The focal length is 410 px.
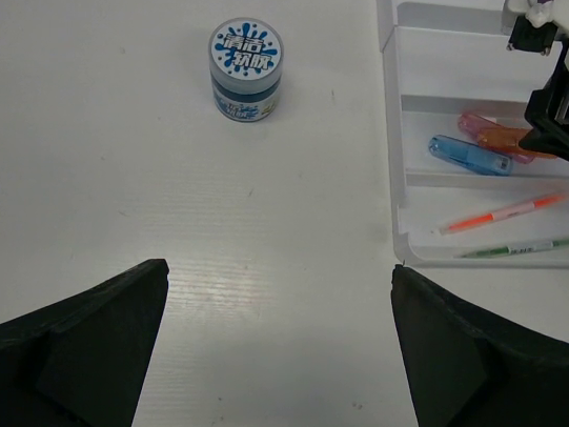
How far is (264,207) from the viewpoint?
0.387 m

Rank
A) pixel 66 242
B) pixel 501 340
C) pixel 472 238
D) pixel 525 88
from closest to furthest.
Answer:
pixel 501 340 < pixel 66 242 < pixel 472 238 < pixel 525 88

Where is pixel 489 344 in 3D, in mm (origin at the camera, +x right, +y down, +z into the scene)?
(38, 24, 75)

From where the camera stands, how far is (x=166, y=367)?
13.54 inches

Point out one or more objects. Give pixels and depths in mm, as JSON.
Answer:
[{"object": "orange pen", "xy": [504, 211], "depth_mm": 402}]

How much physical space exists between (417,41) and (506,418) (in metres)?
0.451

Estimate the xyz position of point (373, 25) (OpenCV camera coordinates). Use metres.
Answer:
(0.097, -0.203, 0.449)

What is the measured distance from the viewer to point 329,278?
37.5 cm

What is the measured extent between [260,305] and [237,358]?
0.048 meters

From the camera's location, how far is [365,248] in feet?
1.266

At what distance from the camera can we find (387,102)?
16.57 inches

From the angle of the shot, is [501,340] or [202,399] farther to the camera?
[202,399]

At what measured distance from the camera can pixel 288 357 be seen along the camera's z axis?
355 millimetres

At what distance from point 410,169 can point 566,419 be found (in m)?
0.369

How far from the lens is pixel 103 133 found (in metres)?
0.390

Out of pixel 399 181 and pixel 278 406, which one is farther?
pixel 399 181

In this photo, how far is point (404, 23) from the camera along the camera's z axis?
44.7cm

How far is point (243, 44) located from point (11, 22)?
0.801 ft
